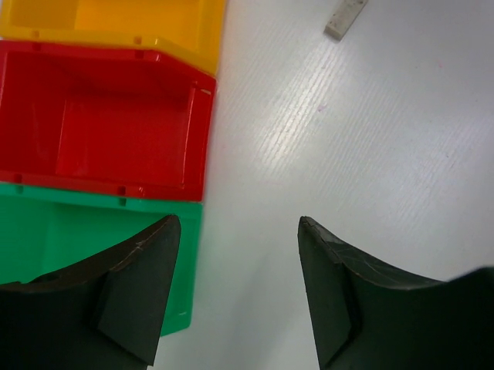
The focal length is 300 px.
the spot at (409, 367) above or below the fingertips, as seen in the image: below
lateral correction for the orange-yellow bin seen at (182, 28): left
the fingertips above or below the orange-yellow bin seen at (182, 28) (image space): below
